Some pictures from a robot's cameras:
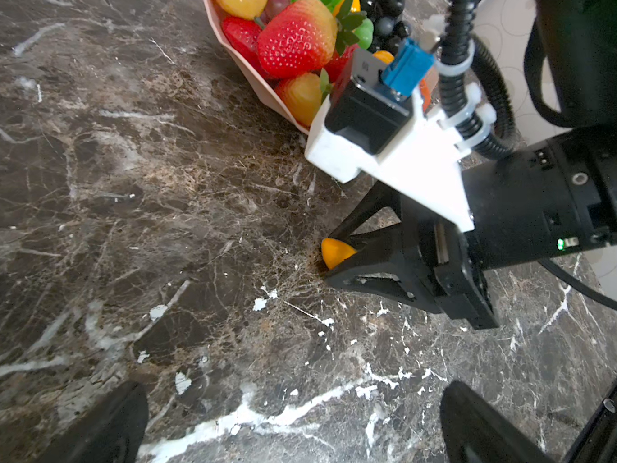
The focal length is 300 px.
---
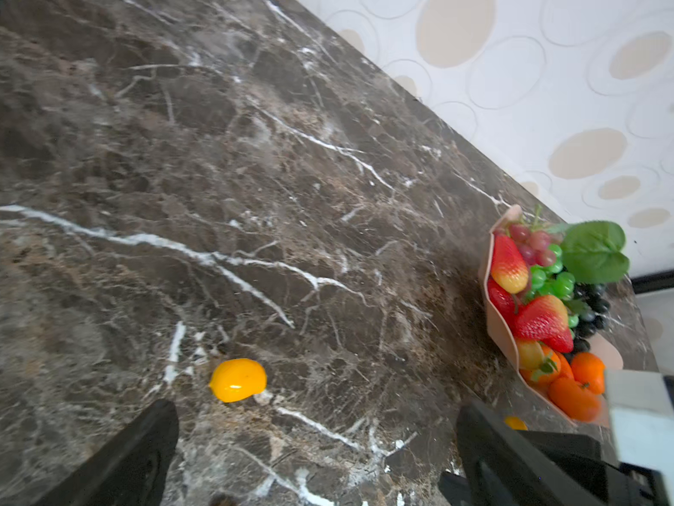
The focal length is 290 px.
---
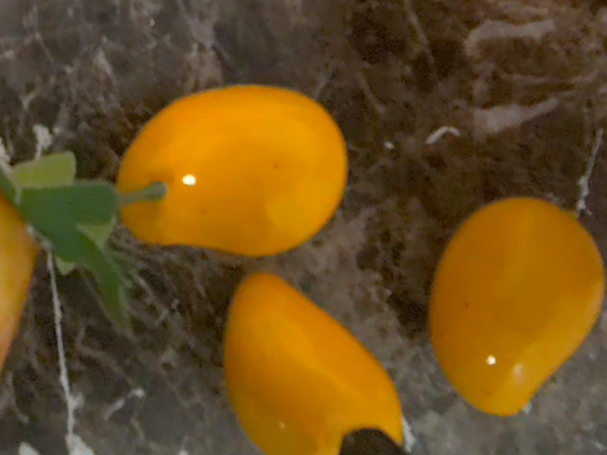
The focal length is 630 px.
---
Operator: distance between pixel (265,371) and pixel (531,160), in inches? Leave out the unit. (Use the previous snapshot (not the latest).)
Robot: 23.9
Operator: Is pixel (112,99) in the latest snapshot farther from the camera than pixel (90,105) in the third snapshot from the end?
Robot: no
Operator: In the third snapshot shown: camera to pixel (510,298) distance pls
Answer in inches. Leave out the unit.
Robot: 5.5
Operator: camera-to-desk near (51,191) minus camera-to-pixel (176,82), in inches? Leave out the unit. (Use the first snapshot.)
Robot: -2.7
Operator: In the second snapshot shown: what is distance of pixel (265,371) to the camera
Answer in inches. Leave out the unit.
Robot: 8.9
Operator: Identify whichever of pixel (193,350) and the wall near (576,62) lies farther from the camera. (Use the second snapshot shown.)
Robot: wall near (576,62)
